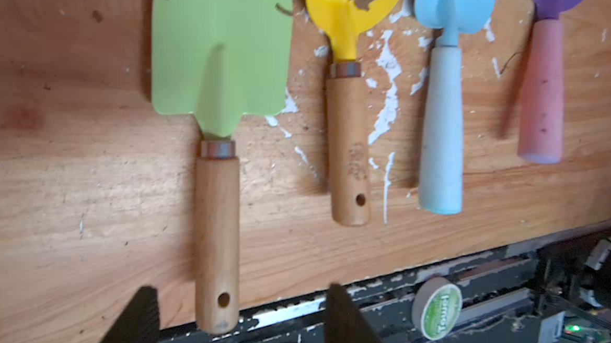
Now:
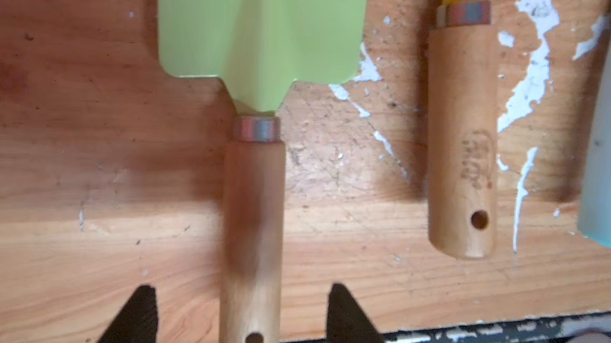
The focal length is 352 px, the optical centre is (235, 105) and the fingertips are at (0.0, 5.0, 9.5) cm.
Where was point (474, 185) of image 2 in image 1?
[356, 178]
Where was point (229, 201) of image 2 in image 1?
[200, 204]
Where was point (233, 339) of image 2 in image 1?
[209, 300]
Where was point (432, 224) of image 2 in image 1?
[334, 208]
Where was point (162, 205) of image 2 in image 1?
[146, 212]
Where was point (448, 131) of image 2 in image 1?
[340, 145]
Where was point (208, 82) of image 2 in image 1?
[183, 117]
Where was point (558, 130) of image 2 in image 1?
[405, 140]
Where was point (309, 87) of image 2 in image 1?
[252, 118]
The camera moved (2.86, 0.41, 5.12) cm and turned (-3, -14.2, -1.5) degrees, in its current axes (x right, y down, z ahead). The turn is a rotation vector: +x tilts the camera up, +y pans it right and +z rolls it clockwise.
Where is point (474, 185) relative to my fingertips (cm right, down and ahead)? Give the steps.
In image 1: (356, 178)
Lens distortion: small, but non-square pixels can throw off triangulation
Depth by eye ≈ 12.5 cm
Right of the camera = (x - centre x) × depth / focal length = (474 - 235) × 12.5 / 352 = 8.5 cm
Down from the camera = (y - centre y) × depth / focal length = (185 - 105) × 12.5 / 352 = 2.8 cm
Offset = (right, down, depth) - fingertips = (8.5, 2.8, 12.5) - (0.0, 5.0, 9.5) = (8.5, -2.2, 3.0) cm
Would closing now pinch that exact spot? no
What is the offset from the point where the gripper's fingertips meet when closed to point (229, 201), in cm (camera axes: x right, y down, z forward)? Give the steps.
In image 1: (200, 204)
Lens distortion: small
With the camera's turn undone = (200, 204) rotated by (3, 14.2, 1.5) degrees = (285, 185)
Shift in x = 285 - 229 = 56 px
Pixels from centre = 285 - 235 = 50 px
Depth = (focal length × move right - pixels from centre × move ahead) / shift = (352 × 2.86 - 50 × 5.12) / 56 = (1006.72 - 256) / 56 = 750.72 / 56 = 13.4 cm
Right of the camera ≈ -0.2 cm
Down from the camera ≈ 3.5 cm
Offset = (right, down, depth) - fingertips = (-0.2, 3.5, 13.4) - (0.0, 5.0, 9.5) = (-0.2, -1.5, 3.9) cm
Would closing now pinch that exact spot? no
